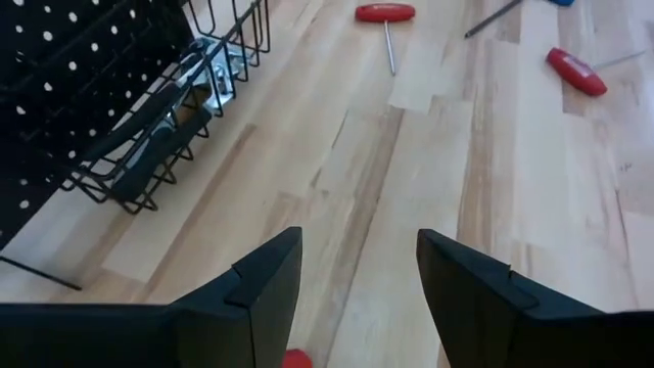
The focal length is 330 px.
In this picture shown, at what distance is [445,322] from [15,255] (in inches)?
13.54

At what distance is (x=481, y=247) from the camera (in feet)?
0.879

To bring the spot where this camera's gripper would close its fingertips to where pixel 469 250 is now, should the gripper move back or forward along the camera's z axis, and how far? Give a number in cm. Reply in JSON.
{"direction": "back", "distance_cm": 2.4}

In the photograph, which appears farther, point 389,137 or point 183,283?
point 389,137

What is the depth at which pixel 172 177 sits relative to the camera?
0.294m

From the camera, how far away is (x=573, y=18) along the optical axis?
43.5cm

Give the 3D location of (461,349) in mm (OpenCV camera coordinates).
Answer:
(31, 38, 78)

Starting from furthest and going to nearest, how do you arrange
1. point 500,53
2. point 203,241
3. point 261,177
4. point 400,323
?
point 500,53
point 261,177
point 203,241
point 400,323

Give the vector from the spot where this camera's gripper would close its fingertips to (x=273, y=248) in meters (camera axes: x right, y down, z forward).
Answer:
(-0.025, -0.003, -0.023)

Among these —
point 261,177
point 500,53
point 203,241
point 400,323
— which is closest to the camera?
point 400,323

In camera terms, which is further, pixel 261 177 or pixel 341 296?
pixel 261 177

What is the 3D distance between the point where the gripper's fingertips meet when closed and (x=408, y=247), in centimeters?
17.1

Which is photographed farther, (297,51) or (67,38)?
(297,51)

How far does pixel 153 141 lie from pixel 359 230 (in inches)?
7.47

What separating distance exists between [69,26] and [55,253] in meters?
0.182

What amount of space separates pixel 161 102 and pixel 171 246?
126 mm

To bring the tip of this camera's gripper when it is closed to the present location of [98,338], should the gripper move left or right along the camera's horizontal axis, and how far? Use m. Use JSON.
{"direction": "left", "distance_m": 0.035}

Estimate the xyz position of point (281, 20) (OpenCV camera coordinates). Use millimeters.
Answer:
(-66, -223, 441)

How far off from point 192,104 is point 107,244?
14.2 centimetres

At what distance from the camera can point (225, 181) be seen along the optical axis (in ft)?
1.004

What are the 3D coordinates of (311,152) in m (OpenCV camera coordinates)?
(-0.019, -0.033, 0.322)

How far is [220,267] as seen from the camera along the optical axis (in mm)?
263

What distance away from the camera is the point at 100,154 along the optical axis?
0.826ft

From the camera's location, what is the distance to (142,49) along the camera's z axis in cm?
32.1

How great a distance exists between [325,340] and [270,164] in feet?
0.538

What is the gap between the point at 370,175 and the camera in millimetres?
307

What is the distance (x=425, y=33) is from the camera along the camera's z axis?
422mm
